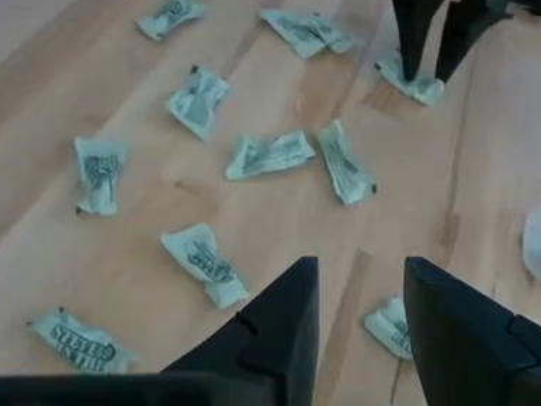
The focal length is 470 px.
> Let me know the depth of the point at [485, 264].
It's 31.3 cm away.
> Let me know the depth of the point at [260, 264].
It's 27.8 cm away.
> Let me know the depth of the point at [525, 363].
It's 5.9 cm away.
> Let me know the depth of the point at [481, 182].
It's 35.3 cm away.
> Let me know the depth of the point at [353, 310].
It's 27.5 cm away.
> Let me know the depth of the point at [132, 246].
It's 26.8 cm away.
